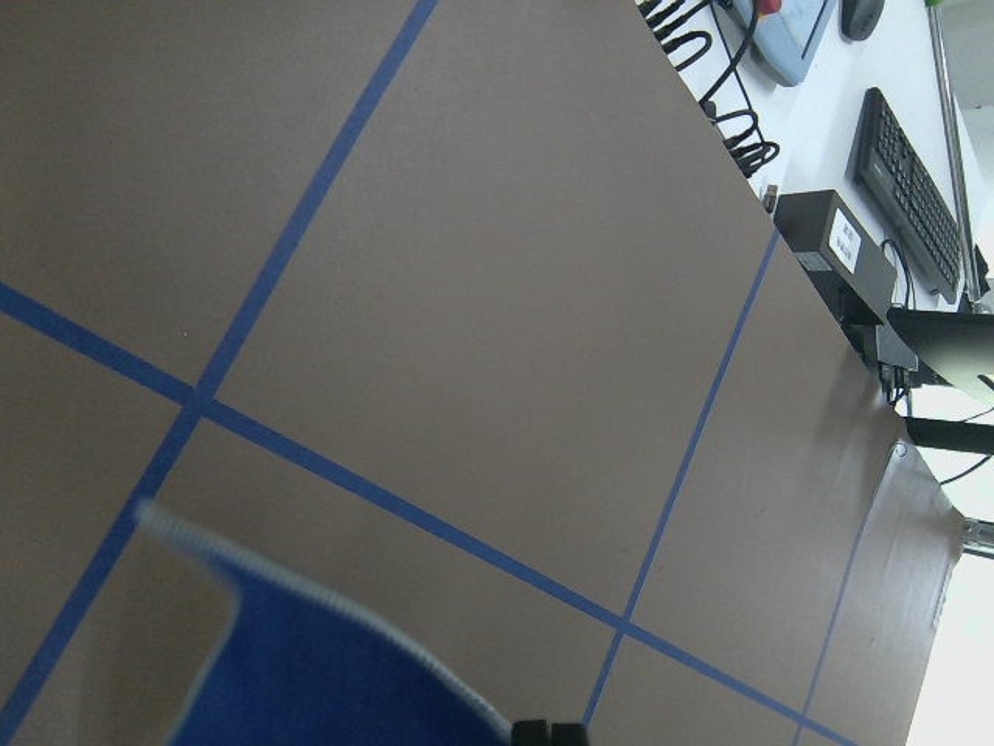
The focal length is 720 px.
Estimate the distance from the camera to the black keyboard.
The camera is 104.6 centimetres from the black keyboard.
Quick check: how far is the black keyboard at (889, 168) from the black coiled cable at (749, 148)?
Estimated: 44.3 centimetres.
